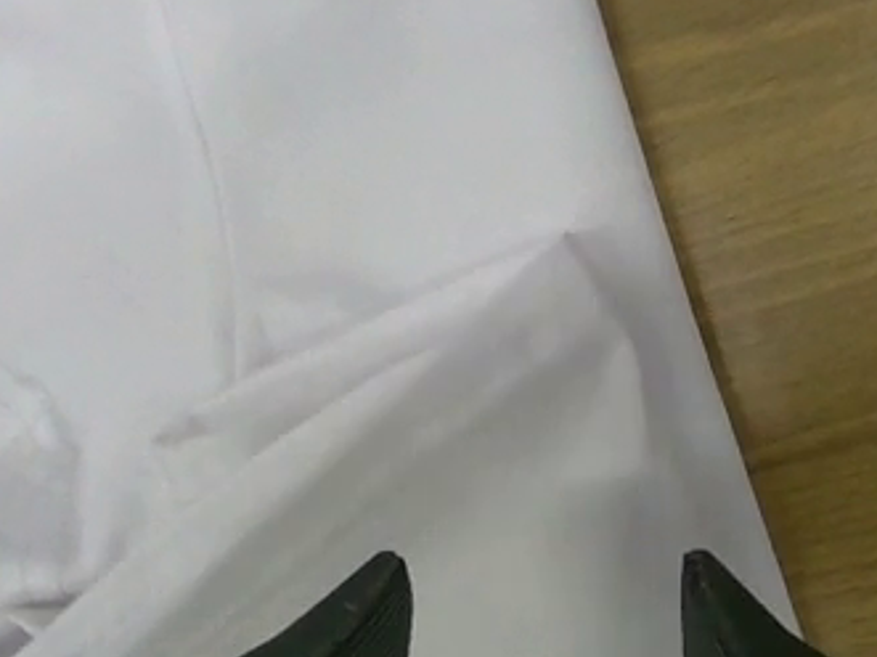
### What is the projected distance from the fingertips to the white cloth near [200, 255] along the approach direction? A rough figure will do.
roughly 93 millimetres

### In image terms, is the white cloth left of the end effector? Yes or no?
yes

